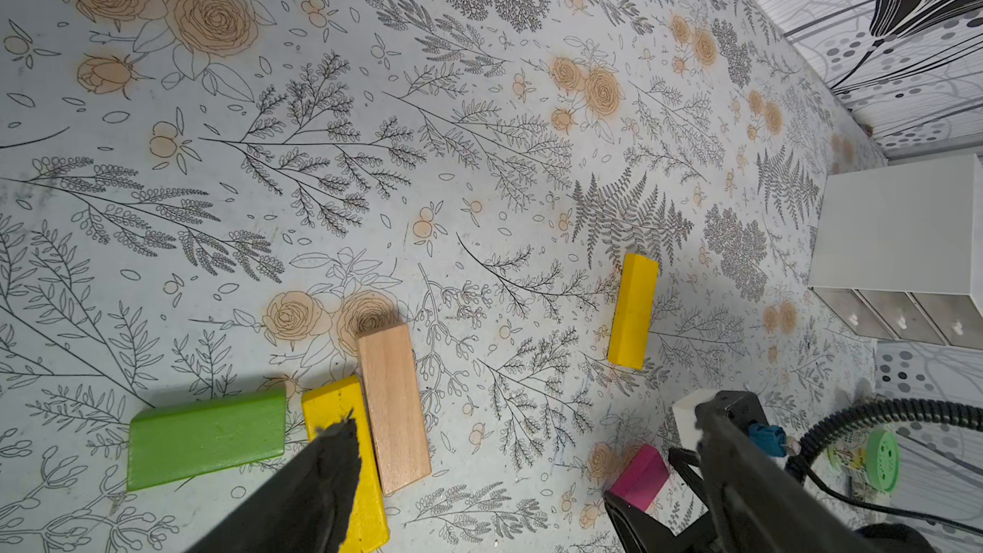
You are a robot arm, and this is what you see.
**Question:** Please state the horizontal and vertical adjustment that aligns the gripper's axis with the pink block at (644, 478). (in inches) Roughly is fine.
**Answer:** Right 4 in; down 10 in

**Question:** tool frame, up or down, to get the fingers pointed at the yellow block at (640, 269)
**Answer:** Down

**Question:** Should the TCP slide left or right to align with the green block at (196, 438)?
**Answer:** Left

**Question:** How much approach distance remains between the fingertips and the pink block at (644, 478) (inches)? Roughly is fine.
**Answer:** 5 in

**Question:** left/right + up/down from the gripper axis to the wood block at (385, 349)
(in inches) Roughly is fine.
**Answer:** Left 3 in; down 3 in

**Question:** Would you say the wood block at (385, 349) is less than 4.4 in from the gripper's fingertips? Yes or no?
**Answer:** No

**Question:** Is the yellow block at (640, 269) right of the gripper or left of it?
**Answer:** Right

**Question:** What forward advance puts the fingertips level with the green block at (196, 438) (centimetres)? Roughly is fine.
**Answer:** 6 cm

